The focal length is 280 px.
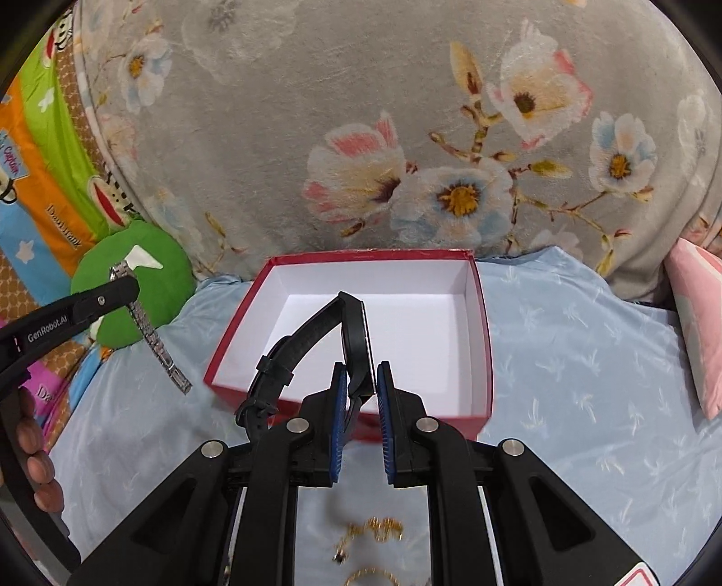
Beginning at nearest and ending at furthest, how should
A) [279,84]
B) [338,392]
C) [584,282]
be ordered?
[338,392]
[279,84]
[584,282]

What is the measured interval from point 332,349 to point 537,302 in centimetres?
34.4

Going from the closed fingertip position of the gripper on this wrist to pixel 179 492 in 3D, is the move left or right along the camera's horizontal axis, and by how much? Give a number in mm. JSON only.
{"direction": "left", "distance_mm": 48}

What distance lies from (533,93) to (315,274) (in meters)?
0.453

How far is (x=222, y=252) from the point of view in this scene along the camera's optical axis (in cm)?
57.8

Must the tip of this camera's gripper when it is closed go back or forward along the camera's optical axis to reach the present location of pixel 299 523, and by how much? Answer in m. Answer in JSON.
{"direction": "forward", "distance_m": 0.100}

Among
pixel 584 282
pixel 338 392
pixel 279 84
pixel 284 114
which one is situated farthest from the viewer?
pixel 584 282

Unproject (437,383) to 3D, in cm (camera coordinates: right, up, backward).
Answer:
(9.7, -10.5, -34.6)

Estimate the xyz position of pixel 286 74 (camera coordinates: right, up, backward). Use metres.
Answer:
(-0.106, 0.318, -0.282)

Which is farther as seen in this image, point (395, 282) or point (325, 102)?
point (395, 282)

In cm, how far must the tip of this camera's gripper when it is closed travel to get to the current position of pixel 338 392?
3.3

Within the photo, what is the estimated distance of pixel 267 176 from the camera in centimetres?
42.5

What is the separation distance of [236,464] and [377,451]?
0.269 m

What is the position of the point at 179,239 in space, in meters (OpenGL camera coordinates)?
(-0.457, 0.160, -0.576)

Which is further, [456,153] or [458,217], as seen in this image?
[458,217]

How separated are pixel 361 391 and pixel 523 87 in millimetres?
422

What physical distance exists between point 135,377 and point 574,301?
0.857 meters

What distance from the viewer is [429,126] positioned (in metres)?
0.333

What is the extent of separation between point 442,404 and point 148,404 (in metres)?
0.490

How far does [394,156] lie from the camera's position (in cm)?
37.7

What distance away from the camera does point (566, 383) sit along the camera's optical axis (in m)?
0.311

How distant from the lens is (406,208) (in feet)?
1.488

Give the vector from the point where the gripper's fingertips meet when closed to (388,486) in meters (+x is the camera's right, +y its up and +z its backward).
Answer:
(0.027, -0.165, -0.130)

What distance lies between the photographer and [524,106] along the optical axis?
0.270m

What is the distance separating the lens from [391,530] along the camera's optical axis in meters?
0.217

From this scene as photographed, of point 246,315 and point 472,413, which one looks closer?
point 472,413

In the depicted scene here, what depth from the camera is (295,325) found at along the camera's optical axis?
46.0 cm
